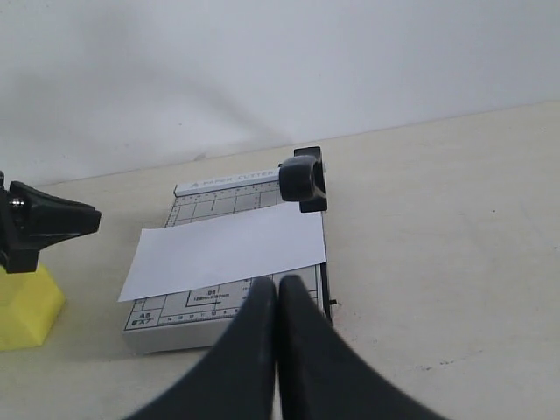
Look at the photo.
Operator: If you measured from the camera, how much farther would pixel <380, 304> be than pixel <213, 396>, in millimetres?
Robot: approx. 328 mm
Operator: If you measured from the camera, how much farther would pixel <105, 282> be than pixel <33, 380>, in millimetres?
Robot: approx. 97 mm
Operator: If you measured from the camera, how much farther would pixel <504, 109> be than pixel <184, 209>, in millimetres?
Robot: approx. 104 mm
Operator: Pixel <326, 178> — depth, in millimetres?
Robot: approx. 586 mm
